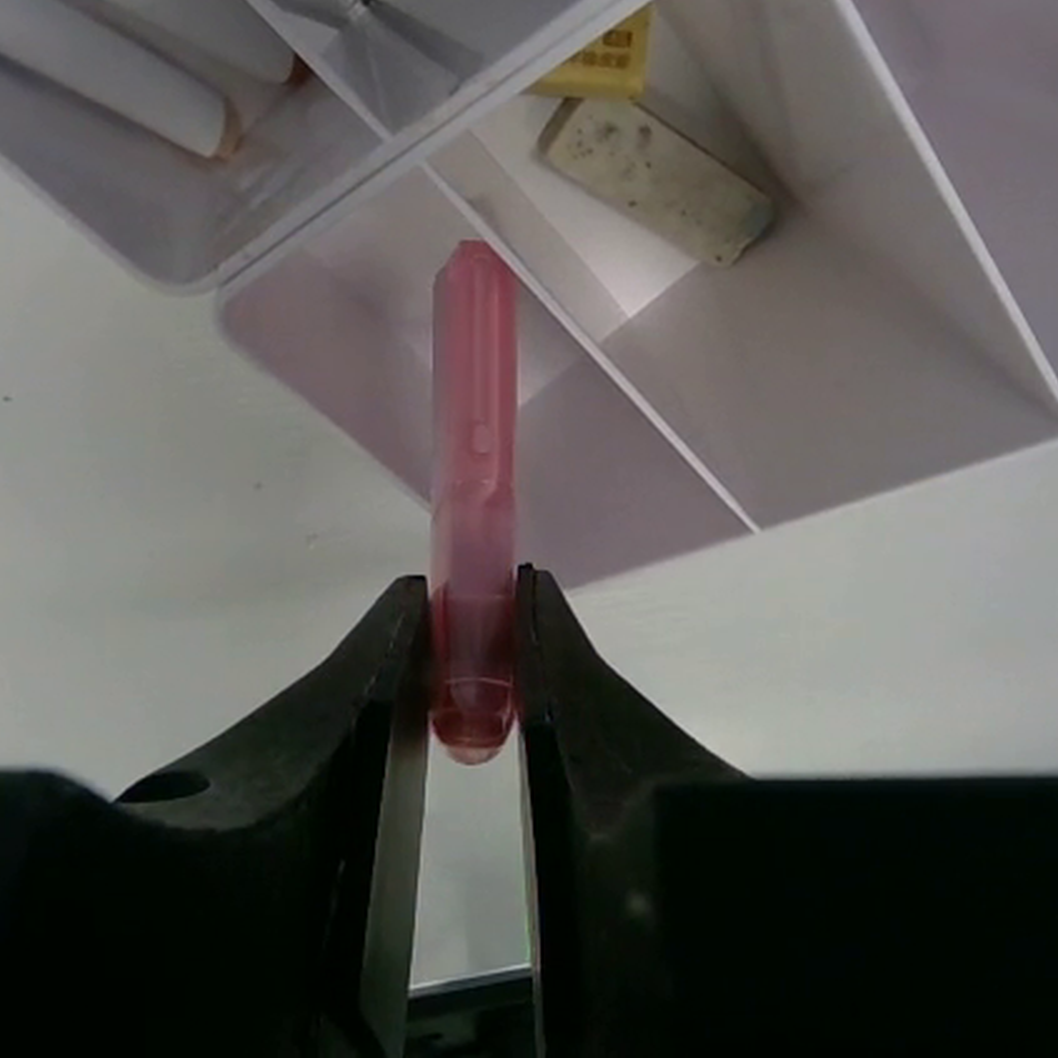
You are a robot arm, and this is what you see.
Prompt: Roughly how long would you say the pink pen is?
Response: 2.7 inches

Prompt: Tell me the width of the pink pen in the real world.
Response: 0.4 inches

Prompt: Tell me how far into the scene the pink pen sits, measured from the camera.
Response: 5.2 inches

